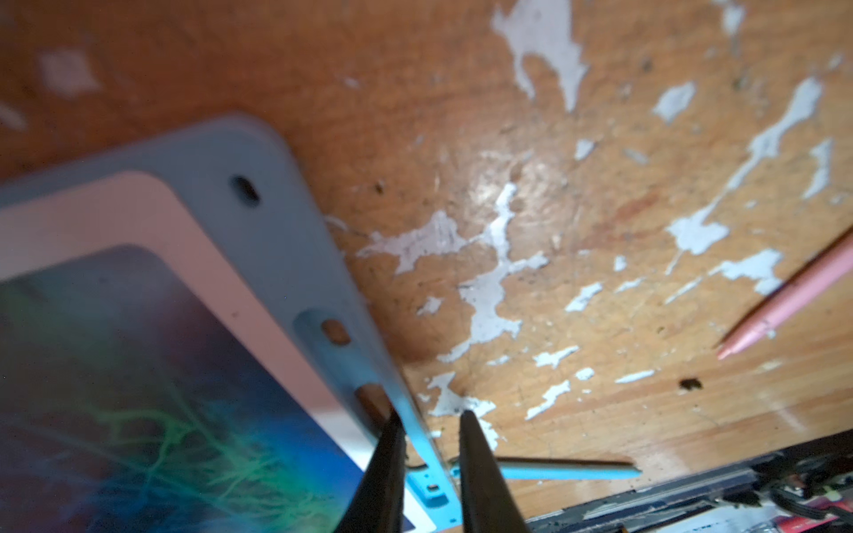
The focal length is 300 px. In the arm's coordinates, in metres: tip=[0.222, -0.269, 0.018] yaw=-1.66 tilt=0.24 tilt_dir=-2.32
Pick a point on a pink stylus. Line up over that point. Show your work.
Pink stylus: at (783, 306)
Spot straight below the gripper: (429, 424)
Gap right in the image ≈ 0.109 m
Gap up in the image ≈ 0.033 m
Image right, in the arm's axes = (cos(yaw), sin(yaw)) = (cos(-1.66), sin(-1.66)) = (-0.089, -0.996)
Image up, in the arm's axes = (-sin(yaw), cos(yaw)) = (0.996, -0.089)
Move = gap right · image right + gap up · image up = 0.109 · (-0.089, -0.996) + 0.033 · (0.996, -0.089) = (0.023, -0.112) m
New position = tip + move = (0.222, -0.269) + (0.023, -0.112) = (0.245, -0.381) m
Distance to move = √(0.023² + (-0.112)²) = 0.114 m
Lined up before the move (within 0.02 m)? 0.114 ≥ 0.02, so no
